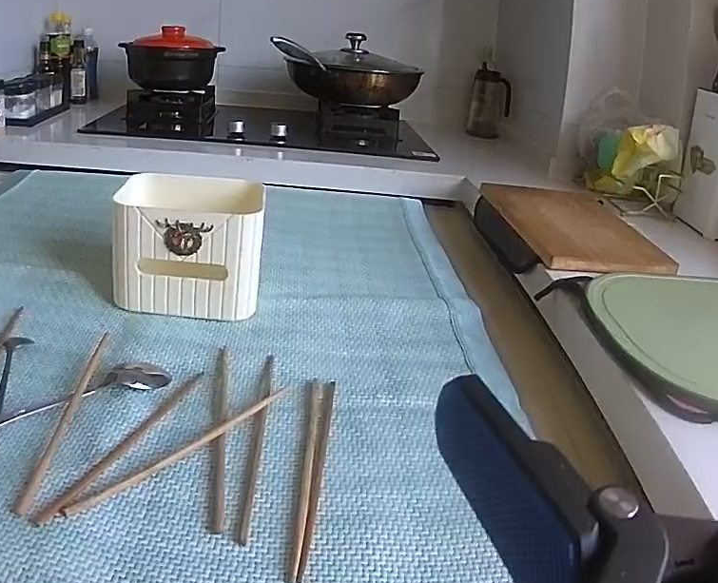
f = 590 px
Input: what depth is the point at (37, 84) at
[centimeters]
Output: about 113.1 centimeters
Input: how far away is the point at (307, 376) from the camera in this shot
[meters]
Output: about 0.569 meters
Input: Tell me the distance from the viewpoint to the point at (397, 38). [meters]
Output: about 1.516 meters
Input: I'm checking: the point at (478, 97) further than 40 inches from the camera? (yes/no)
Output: yes
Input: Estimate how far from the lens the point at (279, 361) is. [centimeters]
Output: about 57.8 centimeters
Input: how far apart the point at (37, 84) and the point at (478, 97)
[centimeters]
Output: about 112.0 centimeters
